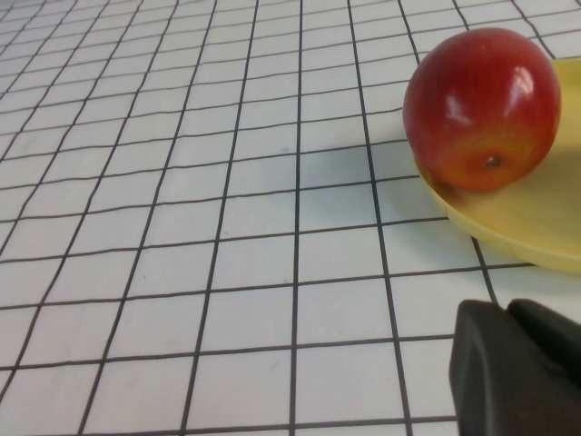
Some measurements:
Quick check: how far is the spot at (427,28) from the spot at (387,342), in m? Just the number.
0.333
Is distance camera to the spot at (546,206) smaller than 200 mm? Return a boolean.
false
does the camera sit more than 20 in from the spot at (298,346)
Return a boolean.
false
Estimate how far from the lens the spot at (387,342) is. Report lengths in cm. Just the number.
25.8
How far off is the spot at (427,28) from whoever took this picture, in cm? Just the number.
48.7
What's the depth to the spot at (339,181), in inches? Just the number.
13.9
